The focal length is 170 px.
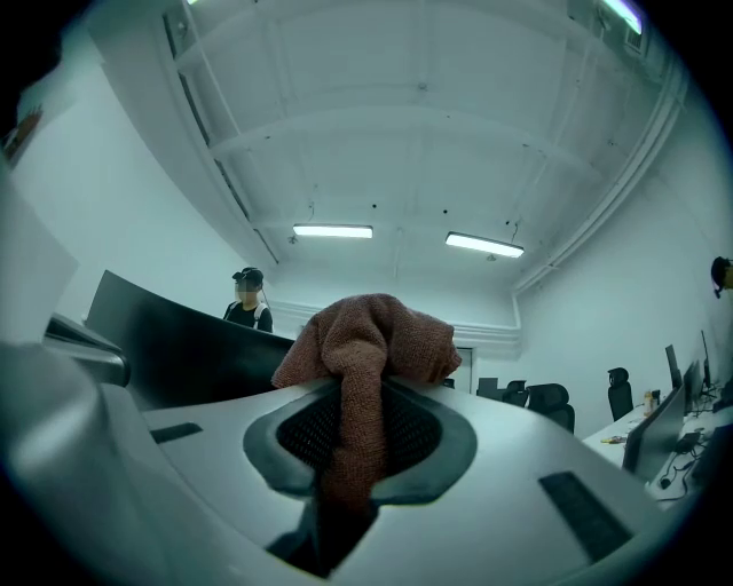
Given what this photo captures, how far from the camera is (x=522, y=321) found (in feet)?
8.63

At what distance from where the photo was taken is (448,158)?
5.396ft

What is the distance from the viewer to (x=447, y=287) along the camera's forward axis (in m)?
3.11

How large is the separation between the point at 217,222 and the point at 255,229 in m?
0.95

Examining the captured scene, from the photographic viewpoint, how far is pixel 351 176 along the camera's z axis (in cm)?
210.7

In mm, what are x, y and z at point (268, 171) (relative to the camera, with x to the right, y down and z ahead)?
(-1450, -1782, 2106)

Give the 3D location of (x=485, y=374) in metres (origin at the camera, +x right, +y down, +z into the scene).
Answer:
(2.268, 1.620, 2.686)

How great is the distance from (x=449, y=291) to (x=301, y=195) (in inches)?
121.46

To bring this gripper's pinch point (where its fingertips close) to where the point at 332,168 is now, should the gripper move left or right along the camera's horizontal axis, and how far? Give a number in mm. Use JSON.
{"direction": "left", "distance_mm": 426}

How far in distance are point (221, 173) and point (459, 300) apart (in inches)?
182.98

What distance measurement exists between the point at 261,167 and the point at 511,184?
3.51 metres

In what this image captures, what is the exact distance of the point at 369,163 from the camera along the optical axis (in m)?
1.90

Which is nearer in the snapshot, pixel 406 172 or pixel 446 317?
pixel 406 172

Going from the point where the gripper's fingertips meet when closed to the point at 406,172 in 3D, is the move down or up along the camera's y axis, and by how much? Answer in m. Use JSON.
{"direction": "up", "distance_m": 1.545}

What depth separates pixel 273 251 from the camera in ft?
11.95

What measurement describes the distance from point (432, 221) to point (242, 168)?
3.12 m

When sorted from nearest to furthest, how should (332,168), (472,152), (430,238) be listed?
1. (472,152)
2. (332,168)
3. (430,238)

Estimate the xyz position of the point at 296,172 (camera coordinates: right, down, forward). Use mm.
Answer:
(-989, -1684, 2112)

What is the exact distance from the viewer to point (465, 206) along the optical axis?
2134 millimetres

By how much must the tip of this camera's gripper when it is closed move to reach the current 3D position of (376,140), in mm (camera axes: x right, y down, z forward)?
(138, -1781, 1528)

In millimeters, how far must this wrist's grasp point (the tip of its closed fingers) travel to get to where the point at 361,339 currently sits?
23

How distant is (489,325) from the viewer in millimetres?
2534

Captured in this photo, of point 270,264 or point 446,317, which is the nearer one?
point 446,317

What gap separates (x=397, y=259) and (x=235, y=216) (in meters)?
2.99

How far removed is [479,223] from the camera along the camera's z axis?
2.31 m

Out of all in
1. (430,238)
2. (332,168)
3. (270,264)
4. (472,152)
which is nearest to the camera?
(472,152)

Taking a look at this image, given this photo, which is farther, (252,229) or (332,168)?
(252,229)
